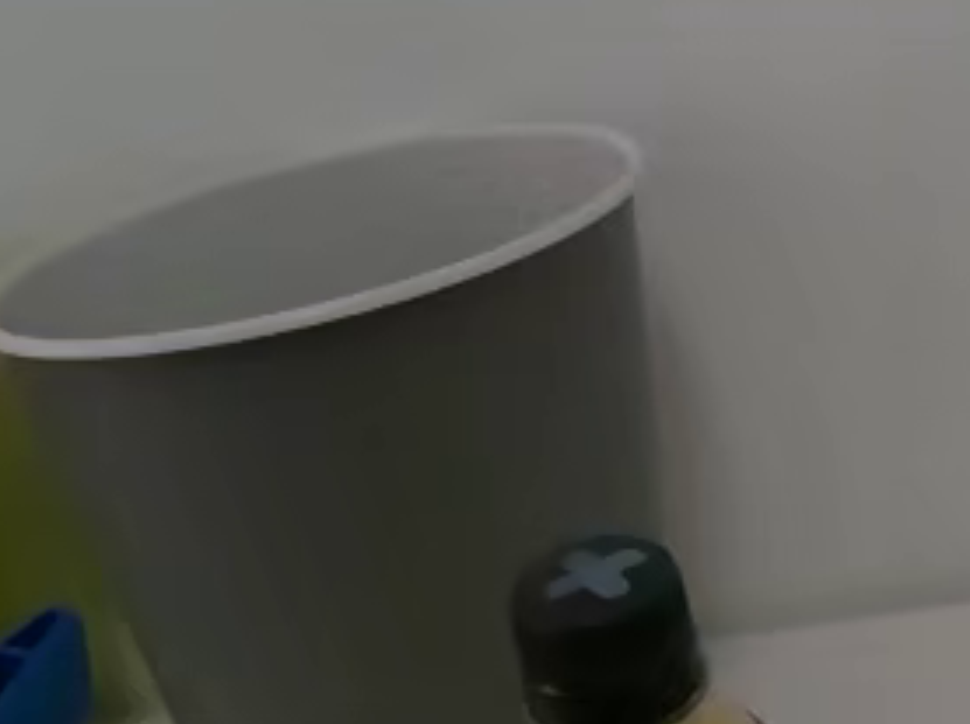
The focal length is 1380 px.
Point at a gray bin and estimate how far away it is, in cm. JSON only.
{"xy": [316, 466], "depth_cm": 34.9}
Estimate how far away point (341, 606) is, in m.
0.367
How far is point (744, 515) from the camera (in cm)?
55.3
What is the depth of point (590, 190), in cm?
44.9
